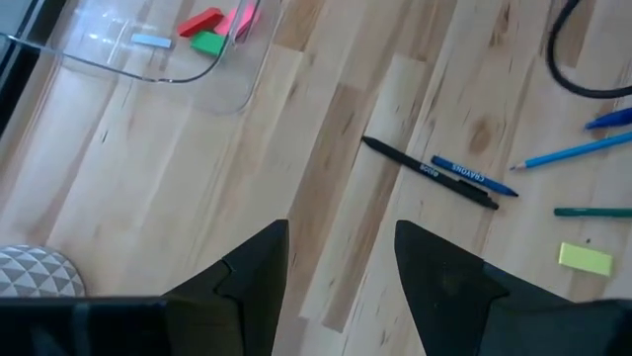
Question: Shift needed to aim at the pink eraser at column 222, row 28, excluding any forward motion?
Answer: Left 111 mm, then up 92 mm.

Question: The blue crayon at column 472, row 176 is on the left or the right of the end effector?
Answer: Right.

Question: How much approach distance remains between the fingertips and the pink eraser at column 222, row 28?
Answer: 269 mm.

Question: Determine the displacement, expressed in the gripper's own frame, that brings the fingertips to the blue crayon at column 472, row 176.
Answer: Right 135 mm, then down 44 mm, then forward 189 mm.

